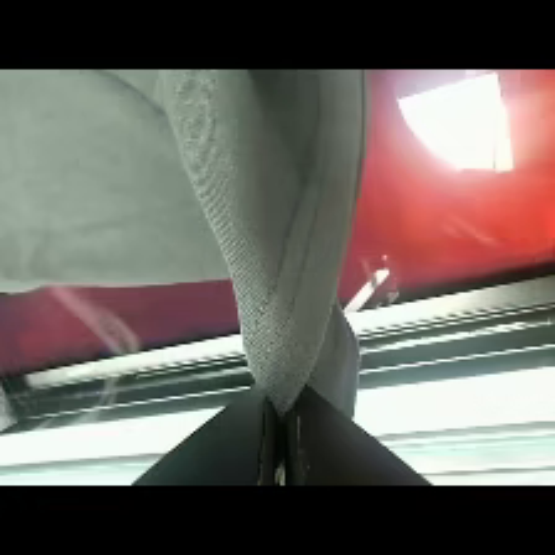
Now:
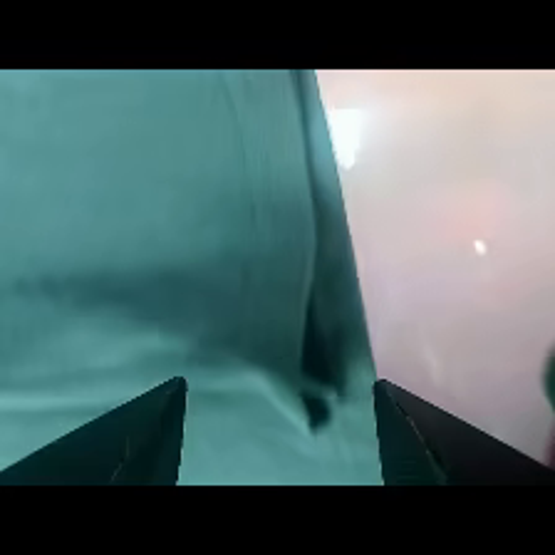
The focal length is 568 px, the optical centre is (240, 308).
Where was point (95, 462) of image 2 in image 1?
on the gripper
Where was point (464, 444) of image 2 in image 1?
on the gripper
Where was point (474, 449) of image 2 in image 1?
on the gripper
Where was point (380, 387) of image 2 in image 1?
on the gripper
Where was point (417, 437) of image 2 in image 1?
on the gripper
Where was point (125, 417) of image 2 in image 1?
on the gripper
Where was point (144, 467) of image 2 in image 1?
on the gripper
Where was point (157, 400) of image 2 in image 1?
on the gripper
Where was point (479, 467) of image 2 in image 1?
on the gripper
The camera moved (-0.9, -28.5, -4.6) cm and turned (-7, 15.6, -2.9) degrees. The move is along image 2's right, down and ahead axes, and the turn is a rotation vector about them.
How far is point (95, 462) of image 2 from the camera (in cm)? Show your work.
Same point in image 1: it moves with the camera, so can't triangulate
Depth ~ 10.8 cm
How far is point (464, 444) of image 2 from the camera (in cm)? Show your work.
Same point in image 1: it moves with the camera, so can't triangulate
Depth ~ 11.6 cm
